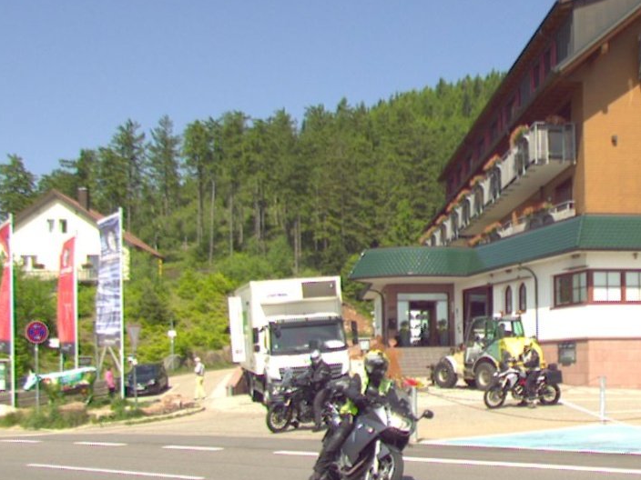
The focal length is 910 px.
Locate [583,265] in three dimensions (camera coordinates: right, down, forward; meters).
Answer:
(9.22, 0.85, 31.11)

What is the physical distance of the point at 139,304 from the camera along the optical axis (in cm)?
6300

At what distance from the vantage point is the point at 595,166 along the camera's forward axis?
3277 cm

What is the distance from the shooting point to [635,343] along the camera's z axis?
30693mm

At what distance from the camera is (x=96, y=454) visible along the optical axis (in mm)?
17464

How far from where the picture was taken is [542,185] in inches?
1492

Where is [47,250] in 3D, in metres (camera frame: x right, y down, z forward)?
(-20.51, 0.96, 73.15)

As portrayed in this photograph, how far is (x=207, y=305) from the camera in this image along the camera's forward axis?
2817 inches

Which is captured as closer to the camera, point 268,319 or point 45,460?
point 45,460

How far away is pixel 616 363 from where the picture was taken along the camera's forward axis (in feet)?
100

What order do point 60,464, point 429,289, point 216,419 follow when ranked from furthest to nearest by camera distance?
point 429,289 → point 216,419 → point 60,464

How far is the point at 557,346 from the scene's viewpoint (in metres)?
32.8

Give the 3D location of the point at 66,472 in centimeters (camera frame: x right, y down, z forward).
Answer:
(-368, 333, 1367)

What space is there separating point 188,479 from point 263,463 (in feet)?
7.52

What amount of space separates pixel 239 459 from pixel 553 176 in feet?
80.3

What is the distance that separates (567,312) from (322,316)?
33.8 ft

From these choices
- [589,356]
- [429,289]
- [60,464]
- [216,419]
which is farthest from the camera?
[429,289]

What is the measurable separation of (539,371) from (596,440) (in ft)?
23.2

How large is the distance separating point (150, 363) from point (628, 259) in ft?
116

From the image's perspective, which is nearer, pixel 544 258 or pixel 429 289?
pixel 544 258

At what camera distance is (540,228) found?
35.2 metres

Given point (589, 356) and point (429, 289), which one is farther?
point (429, 289)

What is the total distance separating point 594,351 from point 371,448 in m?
22.9
